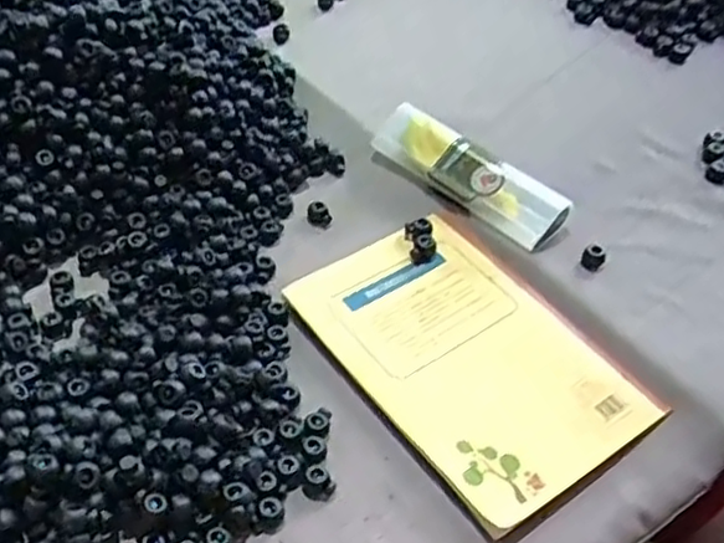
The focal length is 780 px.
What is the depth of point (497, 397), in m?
0.480
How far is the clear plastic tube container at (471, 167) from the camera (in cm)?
56.2
